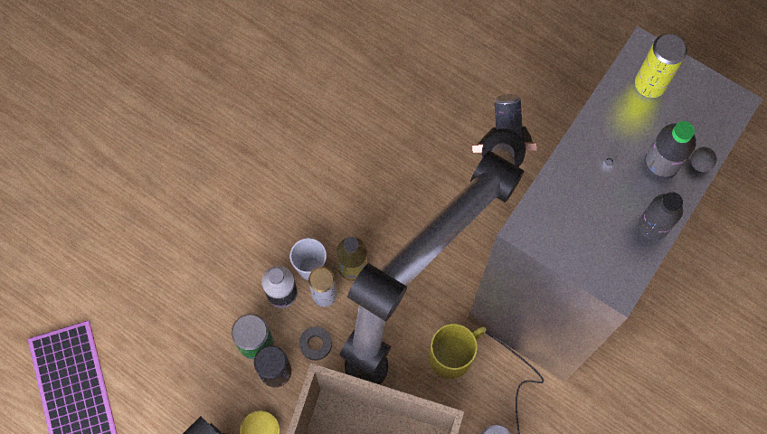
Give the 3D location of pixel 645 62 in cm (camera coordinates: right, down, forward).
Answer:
(41.3, -24.3, 174.3)

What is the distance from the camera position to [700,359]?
7.543ft

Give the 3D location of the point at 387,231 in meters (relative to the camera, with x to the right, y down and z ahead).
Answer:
(0.009, 0.030, 2.381)

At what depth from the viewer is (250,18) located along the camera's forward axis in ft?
8.317

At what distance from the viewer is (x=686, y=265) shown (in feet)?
7.744

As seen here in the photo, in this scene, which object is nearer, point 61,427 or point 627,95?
point 627,95

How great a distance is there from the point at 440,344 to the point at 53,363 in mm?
799

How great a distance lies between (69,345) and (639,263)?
1206 millimetres

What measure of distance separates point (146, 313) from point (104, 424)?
0.243m

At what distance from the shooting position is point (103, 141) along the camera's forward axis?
2.442m

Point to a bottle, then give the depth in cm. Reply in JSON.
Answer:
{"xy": [670, 150], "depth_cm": 167.1}

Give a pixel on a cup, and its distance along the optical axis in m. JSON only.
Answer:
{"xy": [307, 256], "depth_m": 2.349}

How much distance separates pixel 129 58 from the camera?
8.214 feet

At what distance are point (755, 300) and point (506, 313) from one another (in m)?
0.603

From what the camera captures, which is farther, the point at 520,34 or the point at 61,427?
the point at 520,34

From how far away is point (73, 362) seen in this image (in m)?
2.276

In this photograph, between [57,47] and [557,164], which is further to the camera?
[57,47]

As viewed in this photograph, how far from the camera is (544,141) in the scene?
2446 millimetres

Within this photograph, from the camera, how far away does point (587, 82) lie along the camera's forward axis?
8.167 ft
